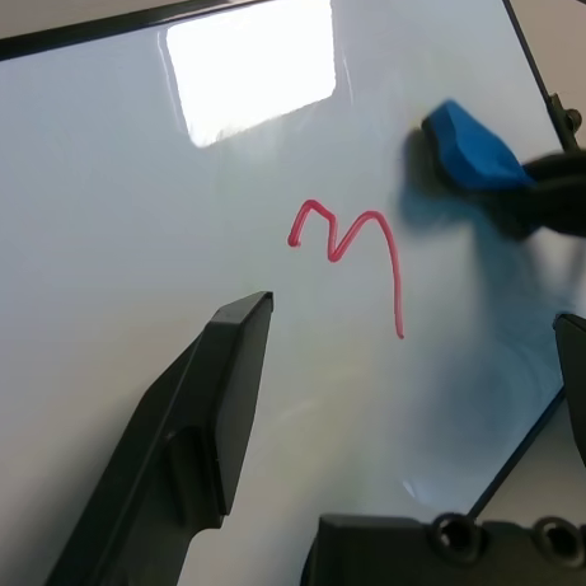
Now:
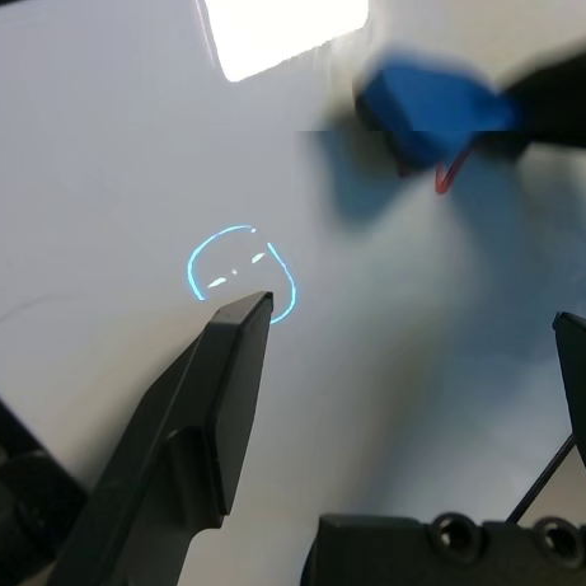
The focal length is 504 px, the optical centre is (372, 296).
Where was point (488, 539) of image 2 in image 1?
on the gripper
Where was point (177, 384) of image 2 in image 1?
on the gripper
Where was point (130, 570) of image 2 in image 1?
on the gripper
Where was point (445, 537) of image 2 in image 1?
on the gripper
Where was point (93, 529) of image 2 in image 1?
on the gripper
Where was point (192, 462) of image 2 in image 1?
on the gripper
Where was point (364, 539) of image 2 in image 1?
on the gripper
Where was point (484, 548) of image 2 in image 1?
on the gripper
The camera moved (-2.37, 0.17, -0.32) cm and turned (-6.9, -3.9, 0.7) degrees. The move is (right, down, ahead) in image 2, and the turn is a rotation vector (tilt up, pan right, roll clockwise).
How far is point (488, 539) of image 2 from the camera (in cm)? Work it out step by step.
Match in image 1: it moves with the camera, so can't triangulate
Estimated depth ~ 6.0 cm
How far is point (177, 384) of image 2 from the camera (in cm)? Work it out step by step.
Match in image 1: it moves with the camera, so can't triangulate
Estimated depth ~ 8.3 cm
